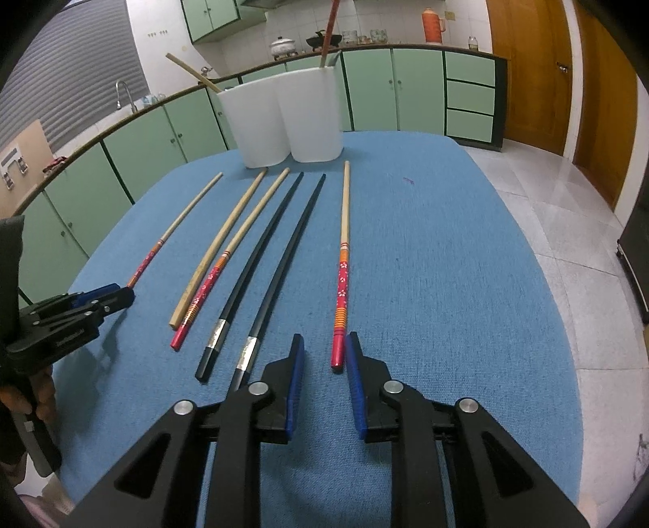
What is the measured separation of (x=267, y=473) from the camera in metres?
0.09

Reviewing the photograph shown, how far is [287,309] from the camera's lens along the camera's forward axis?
15.0cm

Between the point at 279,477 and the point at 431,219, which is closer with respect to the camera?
the point at 279,477

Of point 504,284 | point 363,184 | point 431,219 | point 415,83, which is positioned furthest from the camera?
point 415,83

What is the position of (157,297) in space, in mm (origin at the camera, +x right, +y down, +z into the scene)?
(-144, 18, 179)

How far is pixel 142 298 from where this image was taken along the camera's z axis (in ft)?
0.60

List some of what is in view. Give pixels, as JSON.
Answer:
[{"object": "white tiled wall", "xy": [292, 20]}, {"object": "glossy pale tiled floor", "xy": [568, 227]}]

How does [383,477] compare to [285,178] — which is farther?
[285,178]

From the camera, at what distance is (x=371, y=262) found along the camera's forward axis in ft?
0.54

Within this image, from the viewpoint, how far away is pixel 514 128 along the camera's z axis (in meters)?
1.52

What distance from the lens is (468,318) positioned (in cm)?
12.3

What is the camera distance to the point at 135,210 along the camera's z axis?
34.8 cm

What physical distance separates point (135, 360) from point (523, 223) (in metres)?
1.33

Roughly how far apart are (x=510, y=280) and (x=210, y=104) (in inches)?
83.10

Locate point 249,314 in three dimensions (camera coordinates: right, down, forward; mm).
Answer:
(-48, 24, 151)

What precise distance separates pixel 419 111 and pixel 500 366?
1943 mm

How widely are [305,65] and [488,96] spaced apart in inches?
54.41

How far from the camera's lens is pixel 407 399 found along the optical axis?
6.6 cm
